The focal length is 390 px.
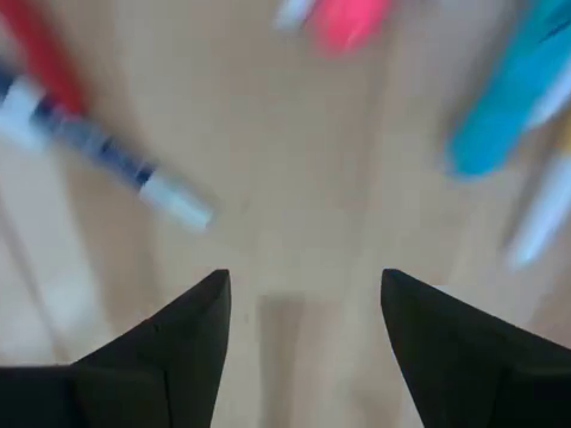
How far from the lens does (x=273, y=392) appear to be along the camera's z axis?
238 millimetres

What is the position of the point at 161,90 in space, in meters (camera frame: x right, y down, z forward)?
(-0.047, -0.046, 0.142)

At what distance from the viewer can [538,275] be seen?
0.566 feet

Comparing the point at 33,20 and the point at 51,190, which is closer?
the point at 33,20

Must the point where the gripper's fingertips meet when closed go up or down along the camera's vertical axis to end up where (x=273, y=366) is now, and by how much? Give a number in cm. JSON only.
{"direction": "down", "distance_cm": 7.0}

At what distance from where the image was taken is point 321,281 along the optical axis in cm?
18.6

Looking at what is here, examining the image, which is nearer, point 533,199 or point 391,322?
point 391,322

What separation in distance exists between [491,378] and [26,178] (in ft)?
0.621

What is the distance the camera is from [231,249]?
180mm

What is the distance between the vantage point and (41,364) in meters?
0.248

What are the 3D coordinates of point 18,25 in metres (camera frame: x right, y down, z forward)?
(-0.093, -0.066, 0.129)

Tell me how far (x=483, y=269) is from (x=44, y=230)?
0.207 metres

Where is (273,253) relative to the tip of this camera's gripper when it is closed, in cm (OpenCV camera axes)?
(-1.1, -0.1, 7.0)

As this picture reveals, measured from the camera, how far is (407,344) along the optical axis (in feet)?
0.296

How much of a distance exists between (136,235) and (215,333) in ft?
0.366

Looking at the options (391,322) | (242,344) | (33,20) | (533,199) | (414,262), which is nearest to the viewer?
(391,322)

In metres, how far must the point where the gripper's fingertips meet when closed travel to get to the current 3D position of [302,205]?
0.059

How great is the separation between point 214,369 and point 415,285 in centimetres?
5.1

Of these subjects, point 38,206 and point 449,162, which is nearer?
point 449,162

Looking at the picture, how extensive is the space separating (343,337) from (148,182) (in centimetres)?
12.6

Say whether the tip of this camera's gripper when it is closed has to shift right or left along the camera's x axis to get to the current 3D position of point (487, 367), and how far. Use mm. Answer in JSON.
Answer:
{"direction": "right", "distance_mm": 27}

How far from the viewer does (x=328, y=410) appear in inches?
9.58

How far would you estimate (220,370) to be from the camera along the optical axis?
0.092m

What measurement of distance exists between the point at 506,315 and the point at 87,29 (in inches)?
8.49

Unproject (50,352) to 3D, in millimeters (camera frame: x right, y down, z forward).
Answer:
(-152, 89, 239)

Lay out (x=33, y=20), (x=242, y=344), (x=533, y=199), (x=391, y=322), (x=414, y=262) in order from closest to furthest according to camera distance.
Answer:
(x=391, y=322), (x=33, y=20), (x=533, y=199), (x=414, y=262), (x=242, y=344)

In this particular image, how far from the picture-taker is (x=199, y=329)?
2.91 inches
